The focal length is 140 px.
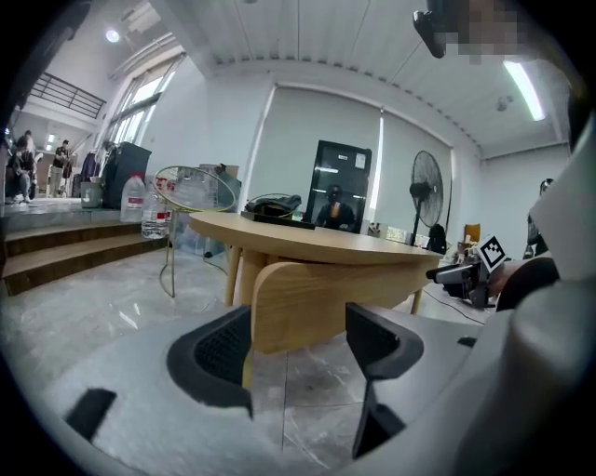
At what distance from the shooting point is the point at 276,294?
121mm

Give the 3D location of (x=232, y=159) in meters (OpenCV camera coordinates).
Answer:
(-0.830, -0.985, 1.555)

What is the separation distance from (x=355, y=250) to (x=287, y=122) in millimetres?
2272

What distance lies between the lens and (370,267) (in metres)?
0.179

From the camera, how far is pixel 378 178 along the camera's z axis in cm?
179.1

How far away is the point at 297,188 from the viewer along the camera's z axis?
178.3cm

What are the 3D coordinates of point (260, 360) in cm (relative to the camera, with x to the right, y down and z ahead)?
(-13.1, 43.2, 38.7)

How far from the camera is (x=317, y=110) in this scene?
165.5 cm

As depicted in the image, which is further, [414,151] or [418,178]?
[414,151]

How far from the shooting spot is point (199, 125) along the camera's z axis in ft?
4.837

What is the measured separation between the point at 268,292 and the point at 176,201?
5.056 ft

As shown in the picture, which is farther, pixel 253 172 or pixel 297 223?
pixel 253 172

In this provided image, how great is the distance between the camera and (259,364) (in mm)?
367

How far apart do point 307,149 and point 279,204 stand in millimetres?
989

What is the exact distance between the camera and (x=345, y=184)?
88.0 centimetres

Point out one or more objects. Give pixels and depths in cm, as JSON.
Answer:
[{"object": "fan", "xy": [424, 200], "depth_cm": 115.1}, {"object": "curved wooden panel", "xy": [318, 302], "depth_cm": 14.8}]

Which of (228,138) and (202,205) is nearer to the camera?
(202,205)

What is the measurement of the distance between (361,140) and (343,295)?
2327mm
